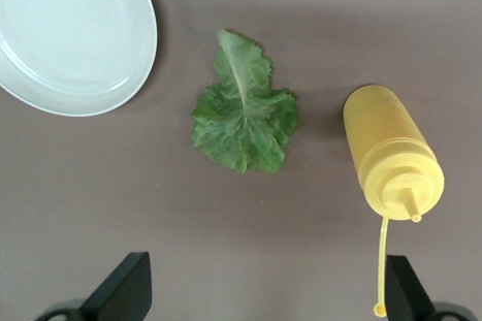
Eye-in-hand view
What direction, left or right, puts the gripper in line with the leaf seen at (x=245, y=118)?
left
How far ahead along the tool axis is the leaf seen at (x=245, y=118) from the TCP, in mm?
about 282 millimetres
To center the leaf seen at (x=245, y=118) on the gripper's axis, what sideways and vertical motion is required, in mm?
left by 45 millimetres, up by 29 millimetres
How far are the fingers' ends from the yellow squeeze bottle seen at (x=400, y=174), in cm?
about 15.7 centimetres
